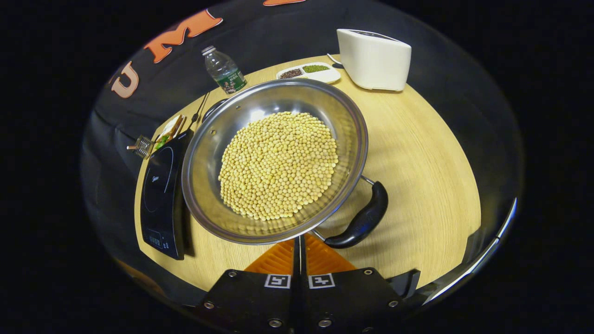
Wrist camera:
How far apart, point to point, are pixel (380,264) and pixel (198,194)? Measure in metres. About 0.264m apart.
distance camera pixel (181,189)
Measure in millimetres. 228mm or so.
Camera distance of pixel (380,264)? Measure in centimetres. About 13.1cm.
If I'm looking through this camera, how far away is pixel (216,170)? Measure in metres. The camera is 0.214m from pixel (216,170).
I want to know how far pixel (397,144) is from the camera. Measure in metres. Roughly 0.194m from the viewpoint.
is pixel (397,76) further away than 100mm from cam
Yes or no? Yes.
